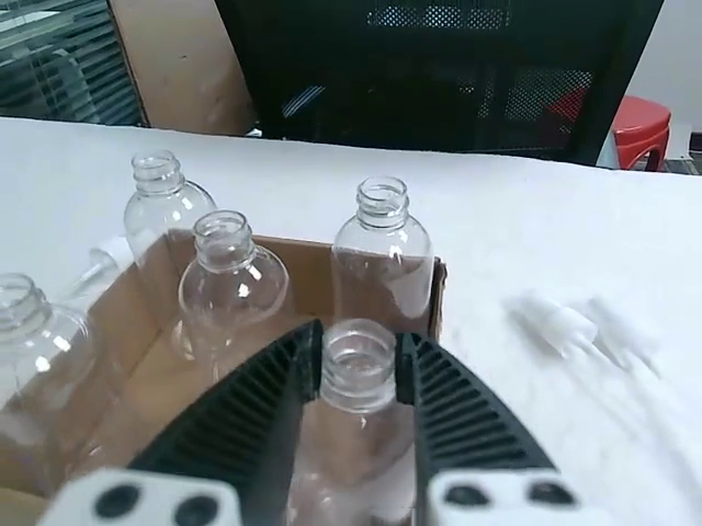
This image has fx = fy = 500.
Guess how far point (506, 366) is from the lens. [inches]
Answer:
roughly 10.5 inches
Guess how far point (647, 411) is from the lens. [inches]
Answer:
roughly 9.6 inches
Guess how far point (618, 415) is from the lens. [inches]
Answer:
roughly 9.5 inches
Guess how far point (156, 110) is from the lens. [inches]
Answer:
roughly 40.6 inches
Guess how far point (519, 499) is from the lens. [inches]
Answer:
roughly 2.8 inches
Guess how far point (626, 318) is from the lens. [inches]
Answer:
roughly 11.4 inches
